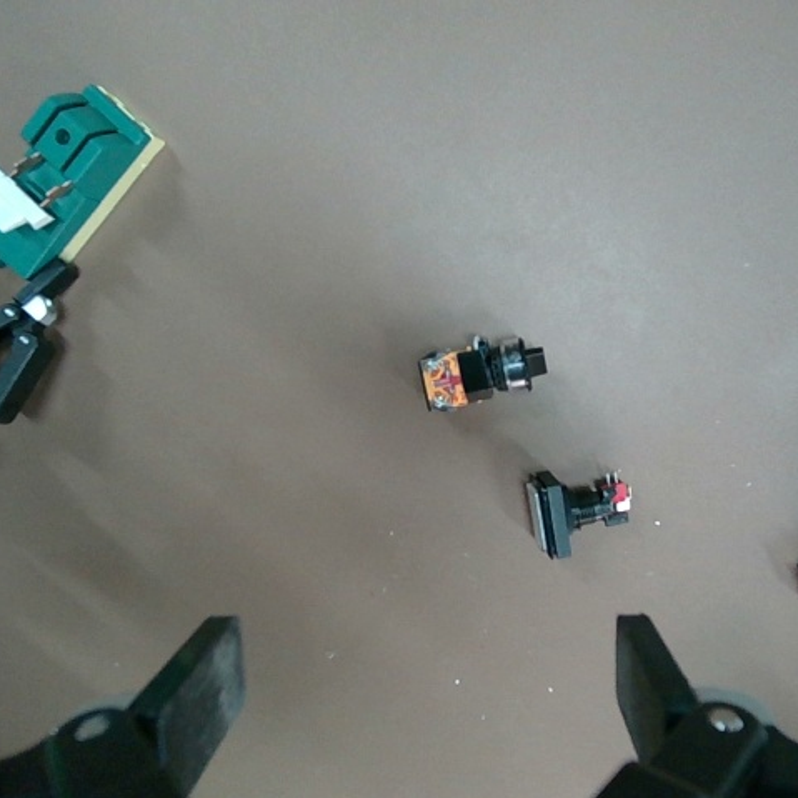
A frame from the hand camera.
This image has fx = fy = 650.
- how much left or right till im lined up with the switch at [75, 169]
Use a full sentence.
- The horizontal offset in the image from the tool tip to the switch at [75, 169] is 21.4cm left.
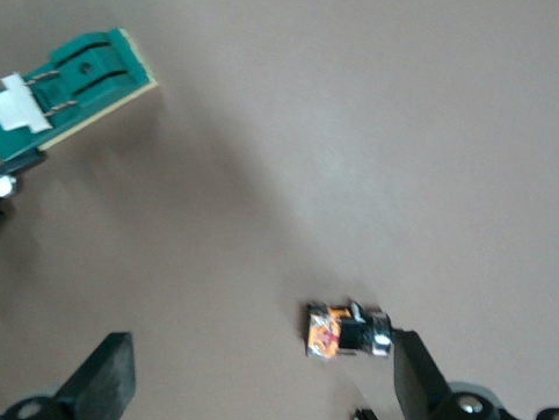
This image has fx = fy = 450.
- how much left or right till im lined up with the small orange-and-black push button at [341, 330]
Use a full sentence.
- The horizontal offset in the image from the tool tip to the small orange-and-black push button at [341, 330] is 5.1cm right.
